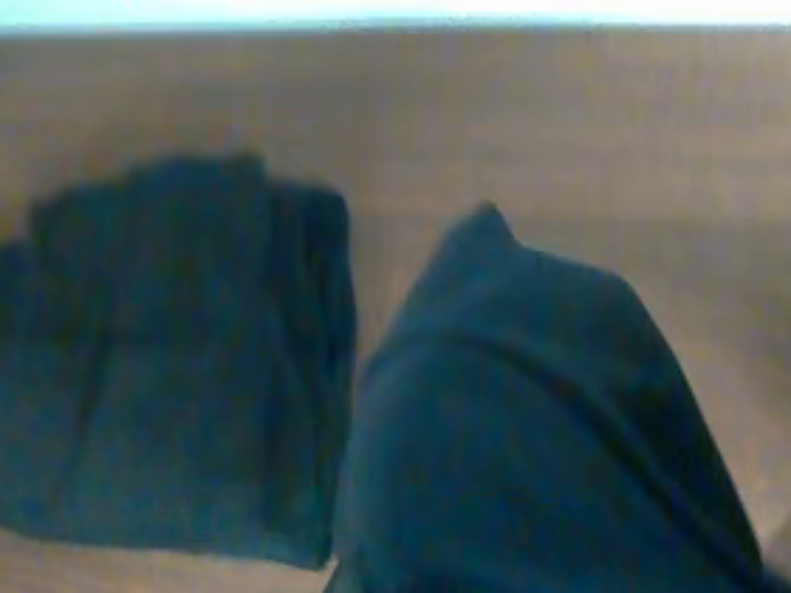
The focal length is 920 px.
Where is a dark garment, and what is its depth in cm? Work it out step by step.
Pixel: (114, 410)
Opposite edges: (101, 544), (141, 170)
Size in pixels = sqrt((141 - 101)^2 + (544 - 170)^2) = 376 px
True size ≈ 20.4 cm
Distance from the camera = focal length * true size / size in pixels = 920 * 20.4 / 376 = 49.9 cm
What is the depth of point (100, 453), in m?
0.46
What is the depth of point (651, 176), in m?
0.57
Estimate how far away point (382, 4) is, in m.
0.63
